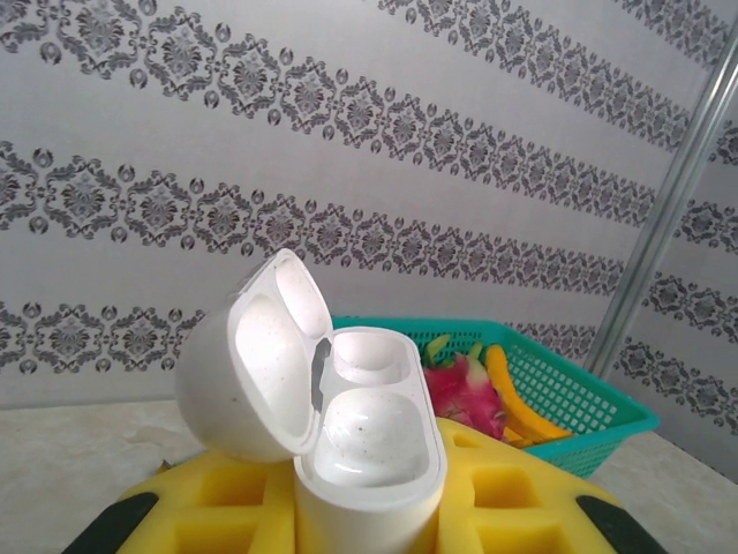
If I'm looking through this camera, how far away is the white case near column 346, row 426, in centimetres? 7.0 cm.
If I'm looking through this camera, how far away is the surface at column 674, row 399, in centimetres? 78.2 cm.
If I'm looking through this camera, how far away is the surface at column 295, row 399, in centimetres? 6.6 cm.
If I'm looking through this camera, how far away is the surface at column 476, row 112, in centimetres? 55.0 cm.
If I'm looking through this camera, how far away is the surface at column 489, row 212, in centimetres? 62.2 cm.
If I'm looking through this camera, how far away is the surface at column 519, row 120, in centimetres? 58.7 cm.
